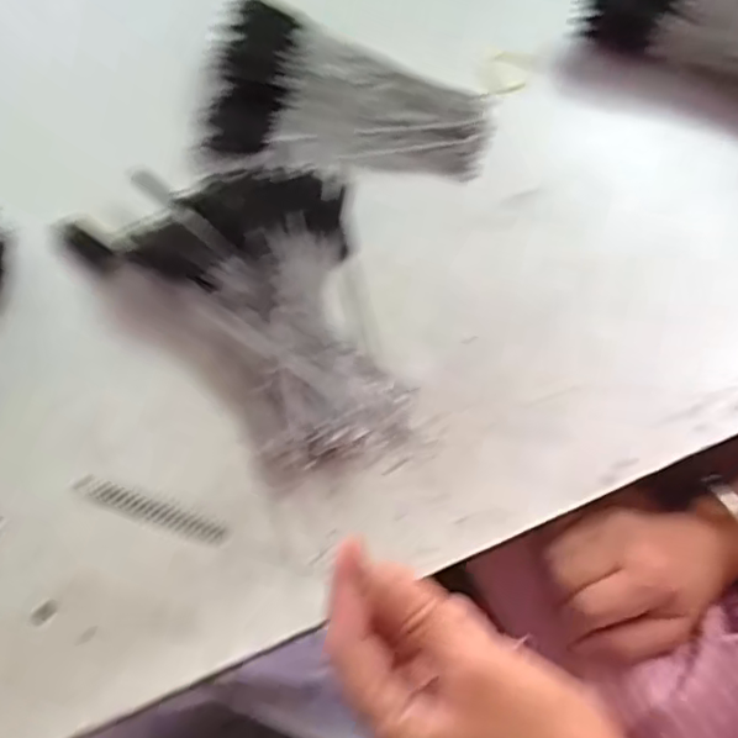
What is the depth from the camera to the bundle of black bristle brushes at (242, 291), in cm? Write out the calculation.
Edge pixels: (134, 170), (393, 447)
Physical size across the line of sight ~ 23.0 cm
Size in pixels = sqrt((393 - 134)**2 + (447 - 170)**2) = 379 px
Focal length ~ 740 px
Distance from the camera = focal length * physical size / size in pixels = 740 * 23.0 / 379 = 44.9 cm
